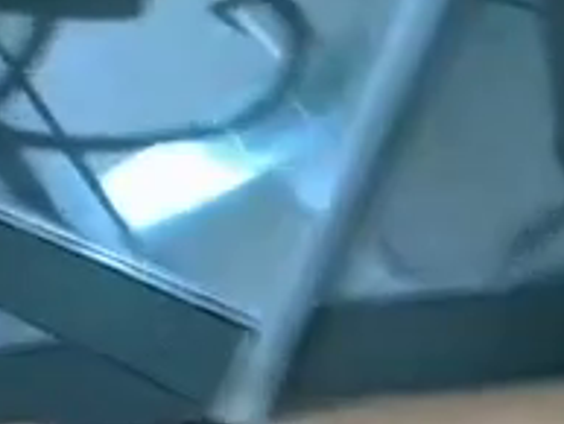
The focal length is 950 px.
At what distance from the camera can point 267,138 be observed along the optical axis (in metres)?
0.15

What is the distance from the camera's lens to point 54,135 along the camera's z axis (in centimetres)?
16.0

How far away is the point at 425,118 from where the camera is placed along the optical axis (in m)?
0.15

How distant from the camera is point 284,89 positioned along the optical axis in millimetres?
155

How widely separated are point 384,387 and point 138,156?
2.11 inches

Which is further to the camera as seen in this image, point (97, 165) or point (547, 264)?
point (97, 165)

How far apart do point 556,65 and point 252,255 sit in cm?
5.0

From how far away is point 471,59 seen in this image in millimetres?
148

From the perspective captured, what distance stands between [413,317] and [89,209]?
0.178 feet

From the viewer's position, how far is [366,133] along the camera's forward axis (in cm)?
15.0

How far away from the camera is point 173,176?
0.15 m

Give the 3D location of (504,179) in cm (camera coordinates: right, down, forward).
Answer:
(3.0, -0.4, 14.2)

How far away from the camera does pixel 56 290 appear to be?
0.499 feet

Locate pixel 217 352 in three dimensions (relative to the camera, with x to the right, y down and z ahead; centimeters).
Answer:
(-1.0, 2.1, 14.5)

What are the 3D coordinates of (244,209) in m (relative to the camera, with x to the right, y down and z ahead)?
(-0.006, 0.000, 0.151)

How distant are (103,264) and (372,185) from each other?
1.71 inches

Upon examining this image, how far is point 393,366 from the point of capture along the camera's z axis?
5.54 inches
